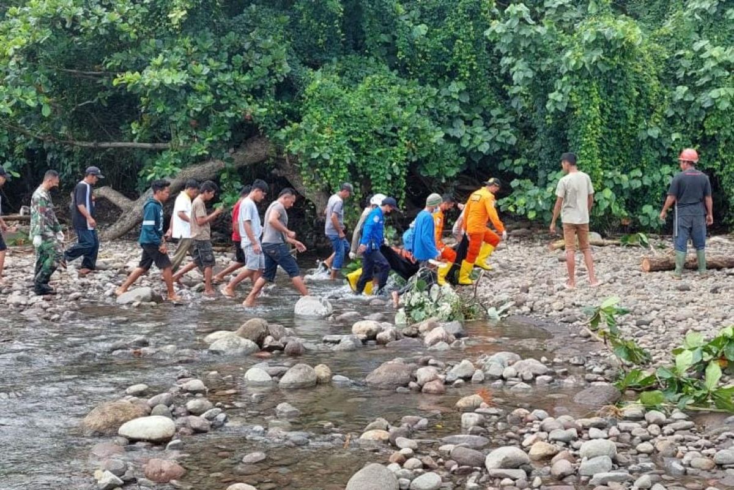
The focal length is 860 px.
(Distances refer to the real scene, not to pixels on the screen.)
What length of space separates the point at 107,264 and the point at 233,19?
5857 millimetres

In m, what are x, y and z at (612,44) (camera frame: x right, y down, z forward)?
(4.54, -3.70, 15.80)

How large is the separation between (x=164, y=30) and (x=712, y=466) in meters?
14.3

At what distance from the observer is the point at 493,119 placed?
18156mm

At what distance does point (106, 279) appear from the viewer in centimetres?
1357

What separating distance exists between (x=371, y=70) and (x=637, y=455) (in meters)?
13.3

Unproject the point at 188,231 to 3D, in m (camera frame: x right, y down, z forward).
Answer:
(-2.62, -0.20, 12.54)

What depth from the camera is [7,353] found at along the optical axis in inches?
352

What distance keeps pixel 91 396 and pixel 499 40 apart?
1204 cm

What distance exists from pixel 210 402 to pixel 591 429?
309cm

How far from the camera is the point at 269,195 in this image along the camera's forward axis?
20.1 m

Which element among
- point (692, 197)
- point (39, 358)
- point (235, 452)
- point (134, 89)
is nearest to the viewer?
point (235, 452)

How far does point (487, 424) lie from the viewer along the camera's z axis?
6.55m

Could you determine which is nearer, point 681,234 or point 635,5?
point 681,234

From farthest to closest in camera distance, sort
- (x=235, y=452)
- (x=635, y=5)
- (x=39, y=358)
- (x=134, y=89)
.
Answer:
1. (x=635, y=5)
2. (x=134, y=89)
3. (x=39, y=358)
4. (x=235, y=452)

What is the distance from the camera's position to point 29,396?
7328 millimetres

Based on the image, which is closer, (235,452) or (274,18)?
(235,452)

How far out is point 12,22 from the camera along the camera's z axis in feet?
55.1

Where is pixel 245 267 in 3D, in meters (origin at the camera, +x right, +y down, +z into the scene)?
(-1.73, 0.32, 12.21)

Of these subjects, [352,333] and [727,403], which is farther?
[352,333]

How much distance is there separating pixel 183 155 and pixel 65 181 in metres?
5.79

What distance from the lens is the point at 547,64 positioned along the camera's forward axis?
16.5 metres

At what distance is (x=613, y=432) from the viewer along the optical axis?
6.12 metres
